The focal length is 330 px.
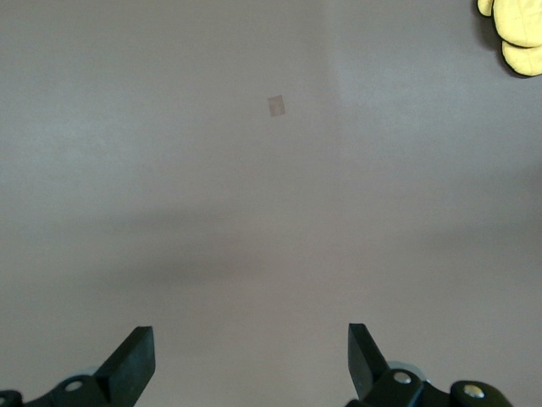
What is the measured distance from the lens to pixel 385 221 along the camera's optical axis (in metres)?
0.547

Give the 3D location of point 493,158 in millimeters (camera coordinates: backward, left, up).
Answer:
(-524, -354, 79)

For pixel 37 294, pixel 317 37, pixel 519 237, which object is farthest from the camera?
pixel 37 294

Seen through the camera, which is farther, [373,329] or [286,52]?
[373,329]

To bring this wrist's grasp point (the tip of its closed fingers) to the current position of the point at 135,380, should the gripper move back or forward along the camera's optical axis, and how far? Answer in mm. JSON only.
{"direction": "back", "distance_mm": 34}

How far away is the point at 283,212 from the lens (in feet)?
1.806

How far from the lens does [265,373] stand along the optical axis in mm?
603

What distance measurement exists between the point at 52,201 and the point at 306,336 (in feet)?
1.649

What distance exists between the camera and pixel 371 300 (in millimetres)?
571

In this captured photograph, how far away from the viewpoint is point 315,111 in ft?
1.712

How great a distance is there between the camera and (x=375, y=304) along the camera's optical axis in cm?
57.2

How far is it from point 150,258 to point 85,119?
254 mm

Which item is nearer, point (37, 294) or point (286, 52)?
point (286, 52)

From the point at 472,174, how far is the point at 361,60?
0.840ft

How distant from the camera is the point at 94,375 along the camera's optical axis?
11.5 cm

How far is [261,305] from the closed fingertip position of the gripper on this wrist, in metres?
0.431

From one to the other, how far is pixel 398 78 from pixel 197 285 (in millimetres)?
477

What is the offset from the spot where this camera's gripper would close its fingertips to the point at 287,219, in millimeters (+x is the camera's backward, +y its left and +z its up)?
(-388, -33, 42)

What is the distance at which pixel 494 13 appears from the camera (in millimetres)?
469

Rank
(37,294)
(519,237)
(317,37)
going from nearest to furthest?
(317,37) < (519,237) < (37,294)

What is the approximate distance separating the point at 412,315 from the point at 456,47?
443 mm

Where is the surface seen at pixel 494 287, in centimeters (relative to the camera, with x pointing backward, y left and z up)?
(-56.0, -38.1, -13.7)

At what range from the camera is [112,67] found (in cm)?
52.1

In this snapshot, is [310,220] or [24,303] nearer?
[310,220]

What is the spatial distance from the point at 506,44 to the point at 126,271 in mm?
708

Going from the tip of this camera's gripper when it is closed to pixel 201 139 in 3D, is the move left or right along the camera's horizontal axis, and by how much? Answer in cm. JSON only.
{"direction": "left", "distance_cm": 10.7}

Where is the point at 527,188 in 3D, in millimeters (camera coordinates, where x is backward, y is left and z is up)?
(-530, -413, 30)
